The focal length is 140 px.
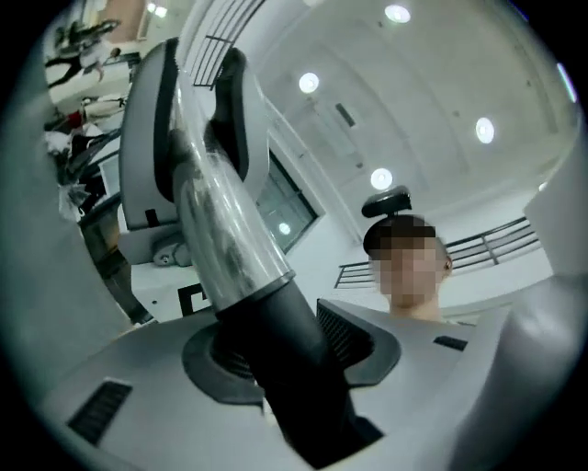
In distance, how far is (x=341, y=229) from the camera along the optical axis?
13.577 ft

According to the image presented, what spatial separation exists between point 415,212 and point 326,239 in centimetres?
295.2

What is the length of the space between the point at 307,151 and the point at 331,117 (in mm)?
1152

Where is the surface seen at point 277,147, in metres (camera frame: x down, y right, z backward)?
(-2.422, -0.462, -3.562)

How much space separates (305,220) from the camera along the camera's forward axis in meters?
3.974

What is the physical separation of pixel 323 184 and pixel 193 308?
4056 millimetres

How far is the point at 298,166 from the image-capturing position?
146.31 inches

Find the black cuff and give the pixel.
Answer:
(285, 340)

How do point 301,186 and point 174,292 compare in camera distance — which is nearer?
point 174,292

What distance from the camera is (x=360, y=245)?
402.8 cm

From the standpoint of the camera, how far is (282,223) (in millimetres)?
3446

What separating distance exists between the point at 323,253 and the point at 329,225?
0.869 m

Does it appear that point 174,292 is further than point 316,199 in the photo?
No

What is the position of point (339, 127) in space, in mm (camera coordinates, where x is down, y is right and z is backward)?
(-2802, 1219, -3065)

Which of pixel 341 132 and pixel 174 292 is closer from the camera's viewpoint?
pixel 174 292

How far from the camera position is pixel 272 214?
3318mm

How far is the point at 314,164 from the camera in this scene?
3.556 m

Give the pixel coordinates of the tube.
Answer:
(220, 230)

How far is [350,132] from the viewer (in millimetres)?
3159
